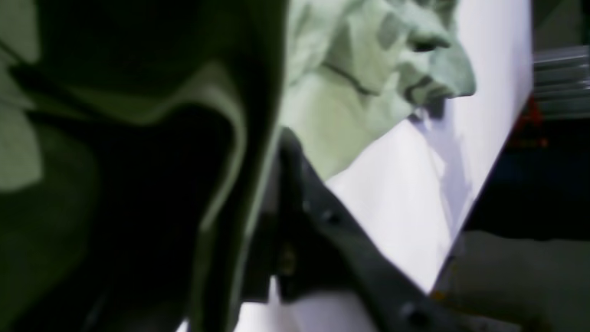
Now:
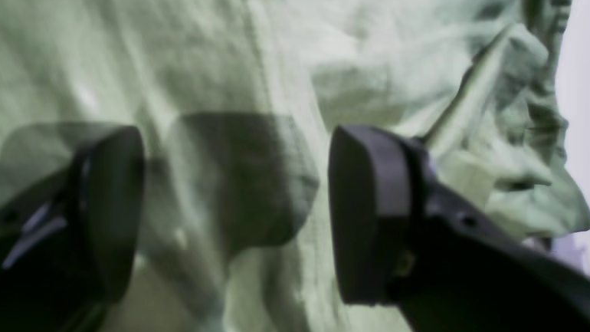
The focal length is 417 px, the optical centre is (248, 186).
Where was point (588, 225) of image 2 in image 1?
[472, 90]
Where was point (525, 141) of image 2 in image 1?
[430, 5]
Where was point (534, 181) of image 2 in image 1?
[436, 42]
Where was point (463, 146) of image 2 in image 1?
out of view
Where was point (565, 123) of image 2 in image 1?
out of view
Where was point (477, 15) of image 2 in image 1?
out of view
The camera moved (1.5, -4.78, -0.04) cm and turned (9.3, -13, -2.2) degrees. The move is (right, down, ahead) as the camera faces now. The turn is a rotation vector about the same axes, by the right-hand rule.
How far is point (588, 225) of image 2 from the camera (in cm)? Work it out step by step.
Same point in image 1: (472, 90)
Lens distortion: small
With the camera's turn undone = (472, 90) rotated by (-9.3, 13, 2.2) degrees = (609, 161)
Disparity in y = 161 - 225 = -64 px
Pixels from centre = 161 - 186 = -25 px
Depth = (focal length * move down - pixels from centre * move ahead) / disparity = (417 * (-4.78) - (-25) * (-0.04)) / (-64) = (-1993.26 - 1) / (-64) = -1994.26 / (-64) = 31.2 cm
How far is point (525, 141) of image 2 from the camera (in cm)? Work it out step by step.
Same point in image 1: (430, 5)
Lens distortion: small
With the camera's turn undone = (430, 5) rotated by (-9.3, 13, 2.2) degrees = (549, 72)
Disparity in y = 72 - 141 = -69 px
Pixels from centre = 72 - 186 = -114 px
Depth = (focal length * move down - pixels from centre * move ahead) / disparity = (417 * (-4.78) - (-114) * (-0.04)) / (-69) = (-1993.26 - 4.56) / (-69) = -1997.82 / (-69) = 29.0 cm
